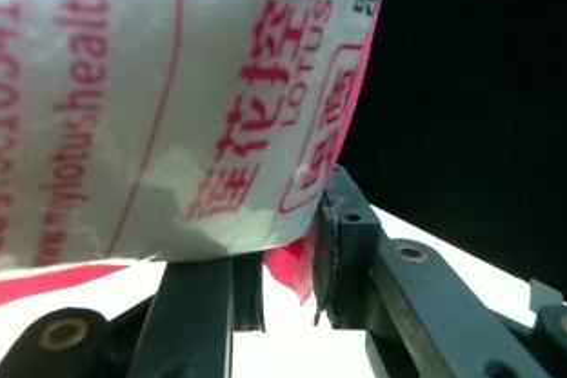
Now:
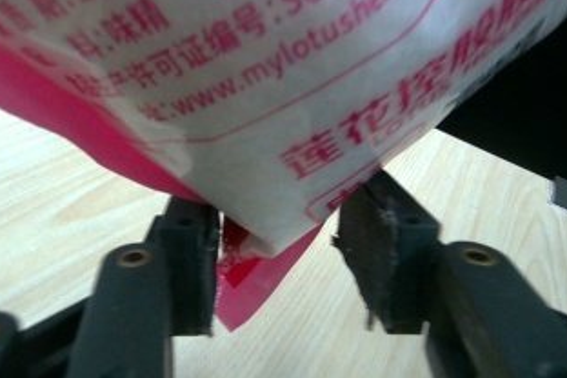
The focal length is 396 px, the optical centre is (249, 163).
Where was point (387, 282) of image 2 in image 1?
on the gripper
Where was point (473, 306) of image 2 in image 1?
on the gripper
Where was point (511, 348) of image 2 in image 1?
on the gripper
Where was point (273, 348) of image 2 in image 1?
out of view
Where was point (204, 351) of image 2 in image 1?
out of view
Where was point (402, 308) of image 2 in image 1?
on the gripper
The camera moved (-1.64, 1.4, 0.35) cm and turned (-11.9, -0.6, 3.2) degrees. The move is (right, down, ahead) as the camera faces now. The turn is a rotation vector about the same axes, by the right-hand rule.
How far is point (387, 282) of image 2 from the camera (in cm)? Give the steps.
Match in image 1: it moves with the camera, so can't triangulate
Estimated depth ~ 7.7 cm
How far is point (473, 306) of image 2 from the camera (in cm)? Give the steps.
Match in image 1: it moves with the camera, so can't triangulate
Estimated depth ~ 5.7 cm
